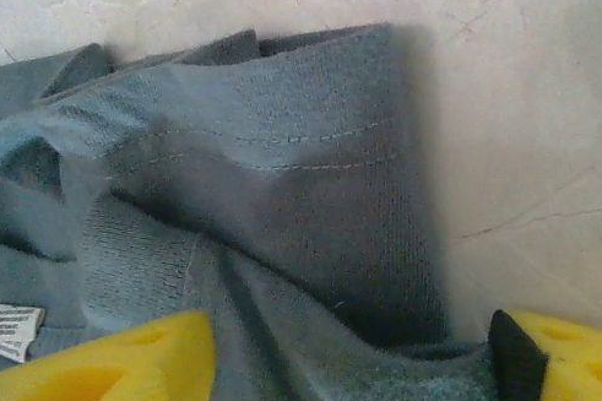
The scene depth at the small white tag at pixel (10, 326) is 16.6 centimeters.
To be in line with the small white tag at pixel (10, 326), the fingertips should slide 11.8 centimeters to the left.
